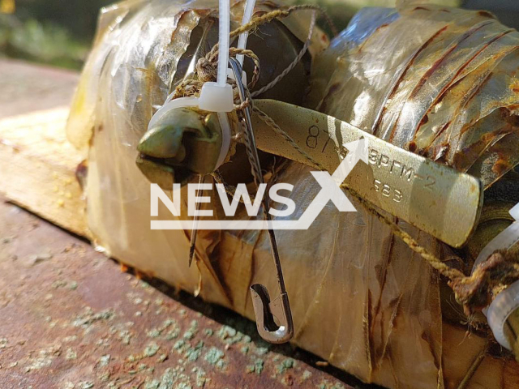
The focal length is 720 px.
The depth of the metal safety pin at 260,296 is 14cm.
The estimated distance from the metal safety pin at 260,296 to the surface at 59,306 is 6cm.
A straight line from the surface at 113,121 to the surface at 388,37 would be 6cm long.
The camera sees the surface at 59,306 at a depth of 17cm.
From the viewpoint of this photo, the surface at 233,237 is 16cm away.
